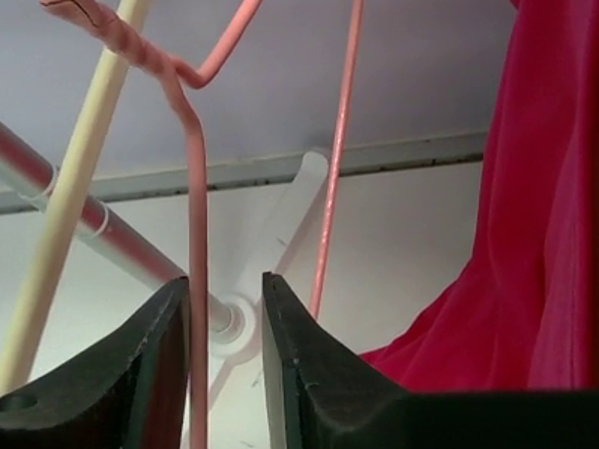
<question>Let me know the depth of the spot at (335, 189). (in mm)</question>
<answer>561 millimetres.</answer>
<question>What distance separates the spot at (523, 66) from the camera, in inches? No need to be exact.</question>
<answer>12 inches.</answer>
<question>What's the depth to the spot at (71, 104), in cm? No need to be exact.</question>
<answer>54 centimetres.</answer>
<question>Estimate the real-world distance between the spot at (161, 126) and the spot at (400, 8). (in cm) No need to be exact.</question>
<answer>26 centimetres.</answer>
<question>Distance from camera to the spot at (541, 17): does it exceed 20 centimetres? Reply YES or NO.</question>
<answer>YES.</answer>
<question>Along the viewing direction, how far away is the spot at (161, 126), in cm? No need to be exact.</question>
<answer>57 centimetres.</answer>
